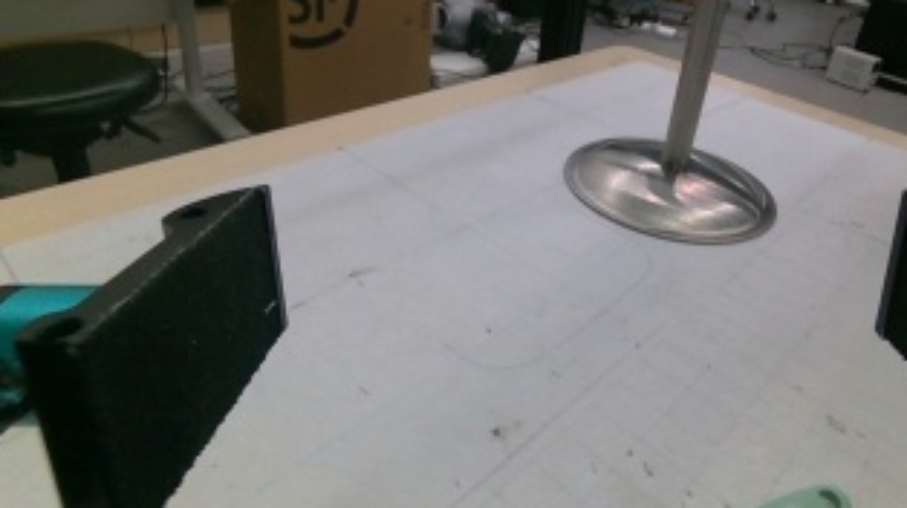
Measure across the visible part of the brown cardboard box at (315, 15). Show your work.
True size: about 56.4 cm
Opposite edges: (232, 15), (431, 15)
Apparent size = 431 - 232 = 199 px
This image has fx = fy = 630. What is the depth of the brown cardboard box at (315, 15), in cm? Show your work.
Distance from the camera = focal length * true size / apparent size = 630 * 56.4 / 199 = 178.6 cm
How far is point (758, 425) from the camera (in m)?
0.264
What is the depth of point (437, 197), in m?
0.401
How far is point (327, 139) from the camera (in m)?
0.456
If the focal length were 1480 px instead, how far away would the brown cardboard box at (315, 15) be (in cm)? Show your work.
Distance from the camera = focal length * true size / apparent size = 1480 * 56.4 / 199 = 419.5 cm
